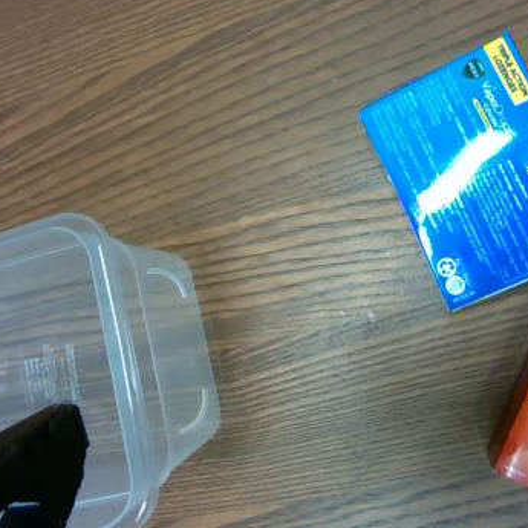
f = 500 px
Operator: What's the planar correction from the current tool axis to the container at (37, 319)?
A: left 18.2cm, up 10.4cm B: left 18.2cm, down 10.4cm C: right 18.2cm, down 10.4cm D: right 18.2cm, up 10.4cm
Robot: B: left 18.2cm, down 10.4cm
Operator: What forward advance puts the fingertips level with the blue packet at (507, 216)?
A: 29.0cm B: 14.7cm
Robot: B: 14.7cm
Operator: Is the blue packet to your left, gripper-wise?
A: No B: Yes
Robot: A: No
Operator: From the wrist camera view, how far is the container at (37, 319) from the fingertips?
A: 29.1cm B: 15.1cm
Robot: A: 29.1cm
